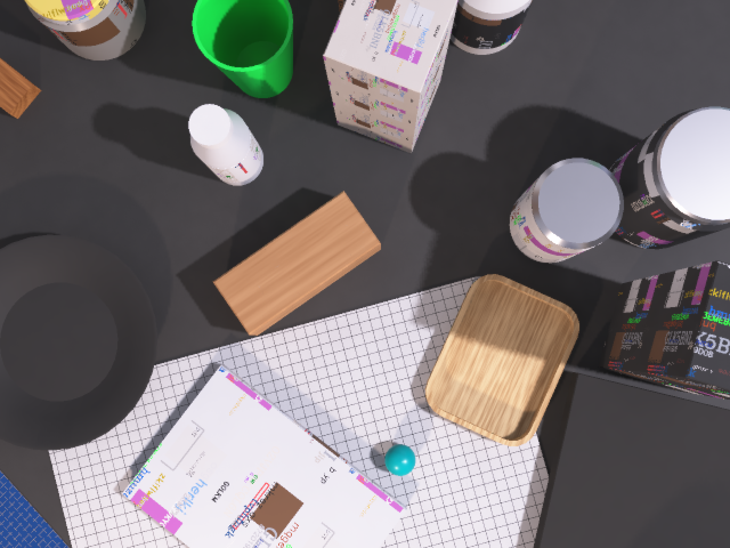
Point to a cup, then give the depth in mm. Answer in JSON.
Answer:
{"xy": [248, 42], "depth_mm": 774}

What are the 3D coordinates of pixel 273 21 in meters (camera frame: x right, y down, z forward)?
(-0.074, -0.204, 0.731)

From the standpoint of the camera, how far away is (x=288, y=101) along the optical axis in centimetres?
77.8

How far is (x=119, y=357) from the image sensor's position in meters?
0.757

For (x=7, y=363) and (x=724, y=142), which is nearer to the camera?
(x=724, y=142)

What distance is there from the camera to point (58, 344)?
2.497 ft

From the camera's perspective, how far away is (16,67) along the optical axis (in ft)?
2.576

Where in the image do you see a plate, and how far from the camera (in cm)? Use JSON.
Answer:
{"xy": [50, 343], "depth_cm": 76.1}

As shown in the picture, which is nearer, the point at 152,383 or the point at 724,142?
the point at 724,142

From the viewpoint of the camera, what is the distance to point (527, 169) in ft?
2.525

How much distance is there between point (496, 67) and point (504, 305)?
204 millimetres

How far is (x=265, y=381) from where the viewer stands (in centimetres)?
75.9

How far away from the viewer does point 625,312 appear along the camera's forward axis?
71.9cm

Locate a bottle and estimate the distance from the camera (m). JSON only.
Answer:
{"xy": [225, 144], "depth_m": 0.659}

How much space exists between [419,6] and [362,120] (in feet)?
0.492

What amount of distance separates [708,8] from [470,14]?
23.1 cm

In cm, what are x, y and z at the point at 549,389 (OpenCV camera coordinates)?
(15.0, 9.4, 73.7)

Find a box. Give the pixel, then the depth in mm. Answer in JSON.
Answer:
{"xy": [719, 333], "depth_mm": 537}

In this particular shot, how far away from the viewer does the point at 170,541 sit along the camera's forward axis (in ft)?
2.464

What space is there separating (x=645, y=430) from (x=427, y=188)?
0.267 m
